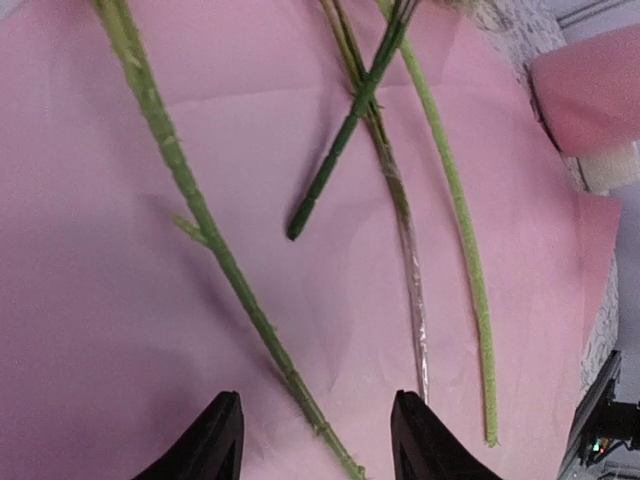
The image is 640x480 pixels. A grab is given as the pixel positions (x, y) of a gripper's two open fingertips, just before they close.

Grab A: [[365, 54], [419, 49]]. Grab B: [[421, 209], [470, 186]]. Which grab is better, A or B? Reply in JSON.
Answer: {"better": "B", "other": "off_balance"}

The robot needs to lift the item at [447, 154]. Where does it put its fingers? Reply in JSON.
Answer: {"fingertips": [[441, 241], [477, 222]]}

